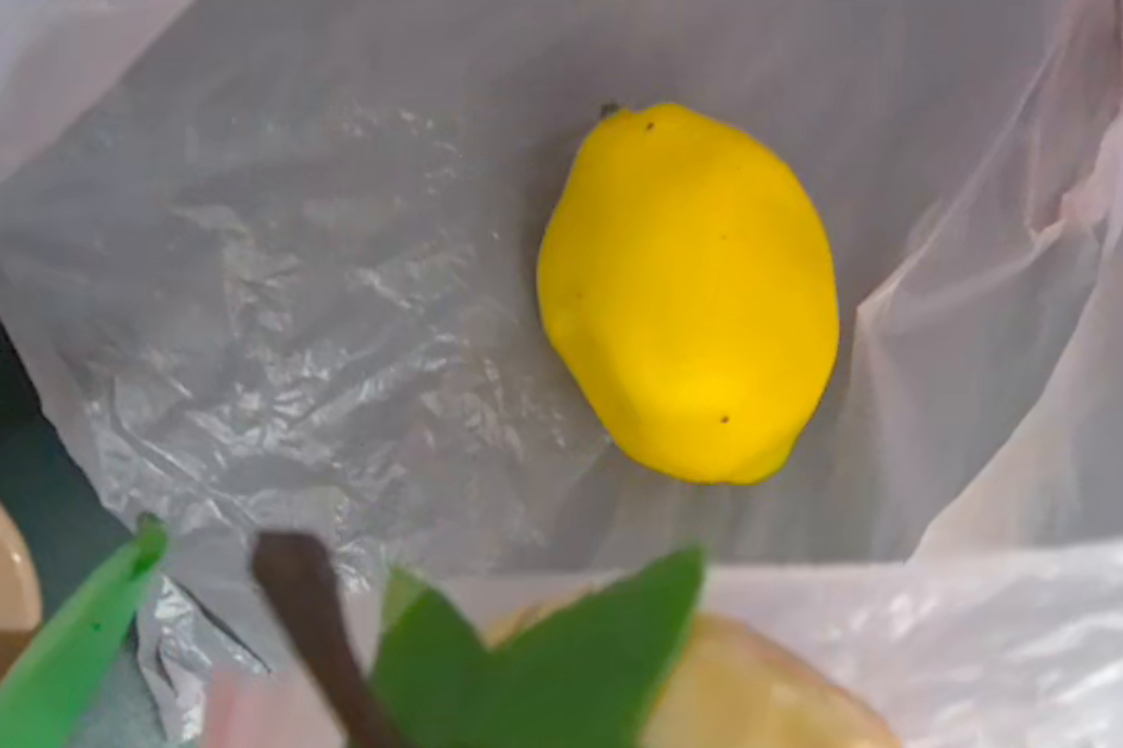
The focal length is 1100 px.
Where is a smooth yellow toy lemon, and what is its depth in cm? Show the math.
Location: (687, 255)
Endpoints: (545, 237), (835, 358)
Size in pixels = √((835 - 545)² + (358 - 237)²) = 314 px
Physical size ≈ 7.3 cm
Depth = focal length × physical size / size in pixels = 1100 × 7.3 / 314 = 25.6 cm
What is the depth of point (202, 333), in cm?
23.2
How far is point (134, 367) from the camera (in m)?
0.226
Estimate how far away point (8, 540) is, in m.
0.161
